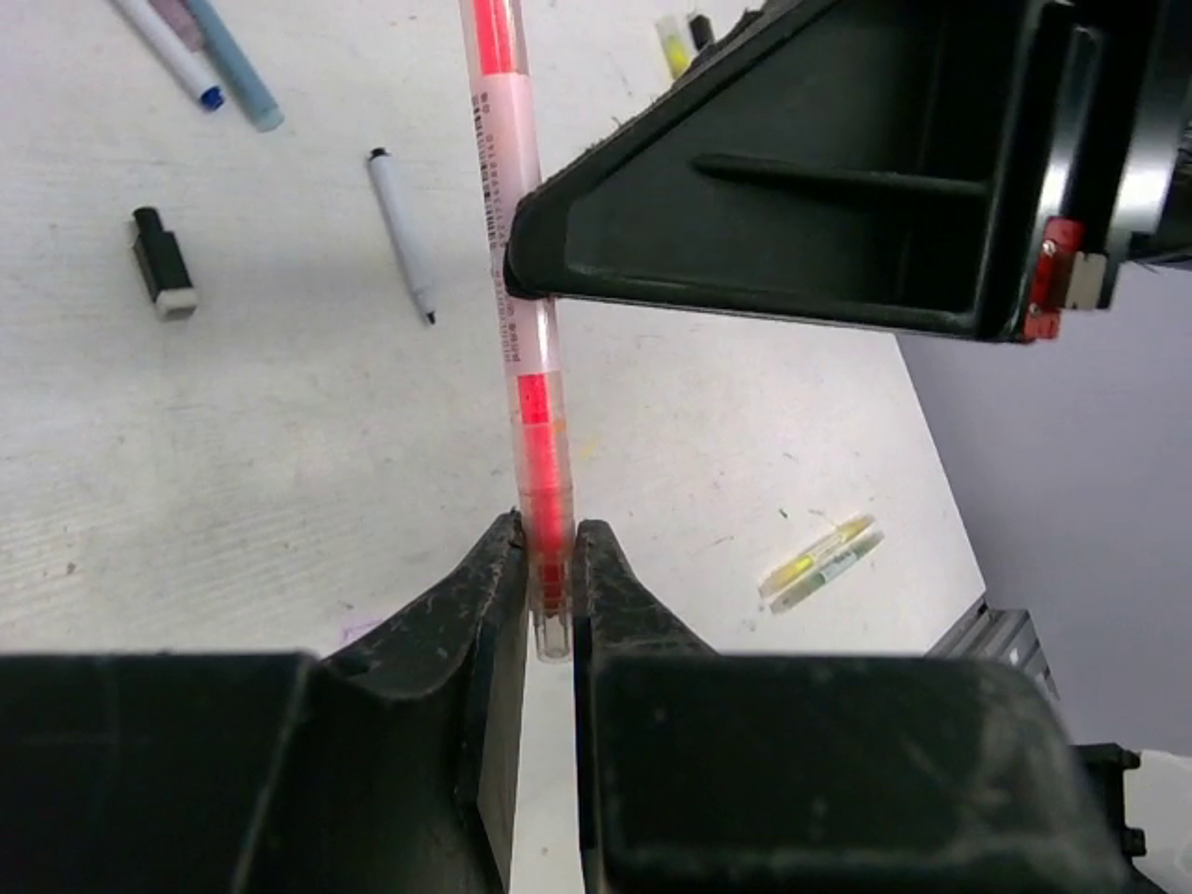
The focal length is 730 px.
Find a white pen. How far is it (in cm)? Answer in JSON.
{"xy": [412, 259], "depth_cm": 34.7}
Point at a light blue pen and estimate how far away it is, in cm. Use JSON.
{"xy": [257, 103], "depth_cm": 30.9}
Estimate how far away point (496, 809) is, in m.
0.095
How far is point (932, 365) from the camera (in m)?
0.704
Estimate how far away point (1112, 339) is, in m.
0.606
